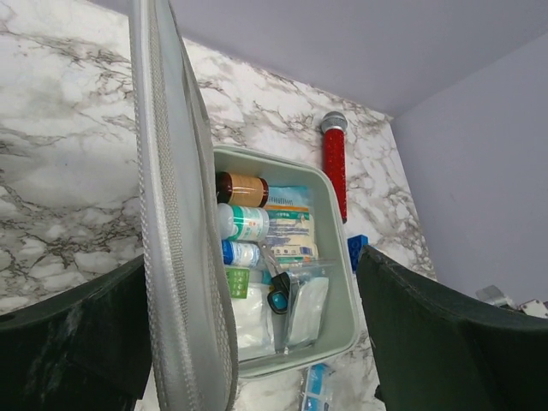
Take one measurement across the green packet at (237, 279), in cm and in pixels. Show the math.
Physical size ≈ 3.5 cm
Edge pixels: (237, 267), (237, 297)
Size in the image = 297 − 267 = 30 px
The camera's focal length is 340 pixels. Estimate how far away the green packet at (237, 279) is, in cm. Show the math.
Distance = focal length × physical size / size in the image = 340 × 3.5 / 30 = 39.7 cm
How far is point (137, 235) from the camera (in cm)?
37.8
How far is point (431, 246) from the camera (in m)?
0.84
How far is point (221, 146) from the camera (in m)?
0.39
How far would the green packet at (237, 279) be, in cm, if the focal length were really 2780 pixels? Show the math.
Distance = focal length × physical size / size in the image = 2780 × 3.5 / 30 = 324.3 cm
